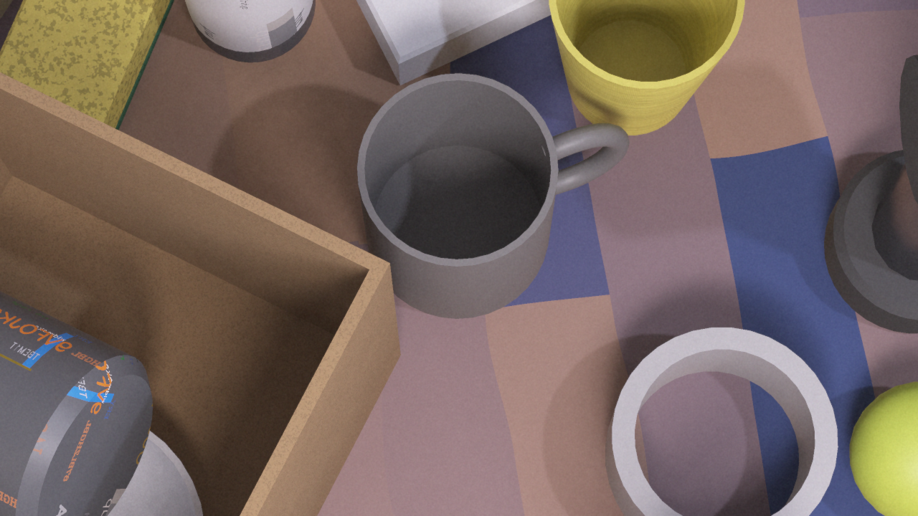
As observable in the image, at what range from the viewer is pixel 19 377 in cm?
91.5

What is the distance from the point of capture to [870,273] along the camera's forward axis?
1022 mm

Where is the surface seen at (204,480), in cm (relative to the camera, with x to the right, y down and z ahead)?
(-11.2, 9.8, 103.3)

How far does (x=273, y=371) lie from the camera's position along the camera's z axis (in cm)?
104.4

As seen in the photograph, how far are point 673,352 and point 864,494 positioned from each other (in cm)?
10.2

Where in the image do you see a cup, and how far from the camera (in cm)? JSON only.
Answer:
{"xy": [640, 55], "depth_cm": 107.9}

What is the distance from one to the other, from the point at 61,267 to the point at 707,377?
0.293 metres

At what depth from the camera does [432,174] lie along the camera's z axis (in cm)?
106.5

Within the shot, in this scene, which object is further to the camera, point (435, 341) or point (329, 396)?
point (435, 341)

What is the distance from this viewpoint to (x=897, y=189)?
96.7 cm

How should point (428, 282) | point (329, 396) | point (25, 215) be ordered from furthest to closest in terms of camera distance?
point (25, 215), point (428, 282), point (329, 396)

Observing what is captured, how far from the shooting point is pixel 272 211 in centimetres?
88.9

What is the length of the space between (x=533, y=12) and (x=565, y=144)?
108mm

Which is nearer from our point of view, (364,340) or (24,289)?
(364,340)

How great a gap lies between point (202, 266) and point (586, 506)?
20.0cm

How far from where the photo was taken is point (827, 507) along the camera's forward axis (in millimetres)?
1033

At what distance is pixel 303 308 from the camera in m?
1.025

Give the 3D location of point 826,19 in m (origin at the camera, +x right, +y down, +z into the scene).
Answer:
(0.170, -0.110, 1.088)
